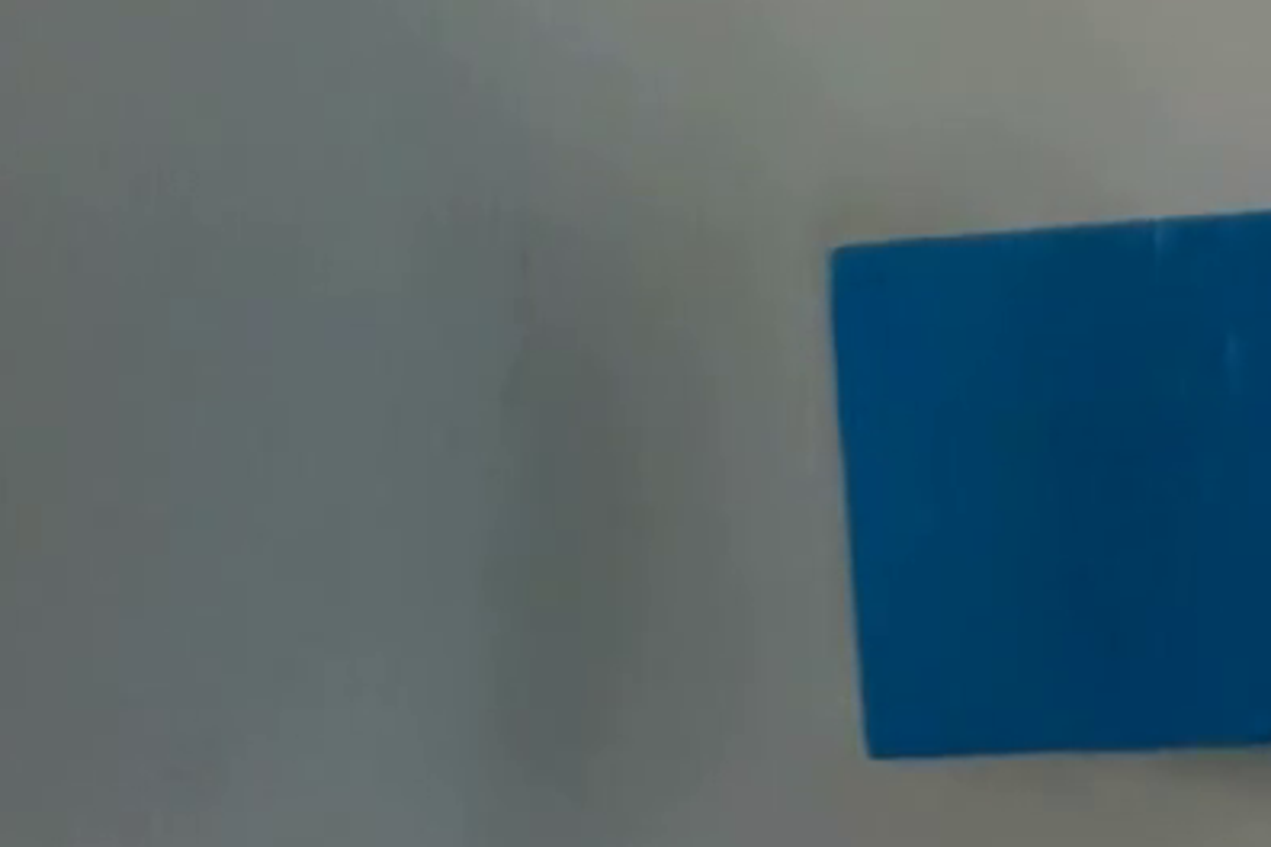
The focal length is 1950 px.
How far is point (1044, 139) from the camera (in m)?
0.242
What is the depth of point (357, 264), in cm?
25.5
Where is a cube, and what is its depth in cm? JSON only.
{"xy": [1099, 482], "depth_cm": 19.3}
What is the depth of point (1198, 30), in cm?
23.9
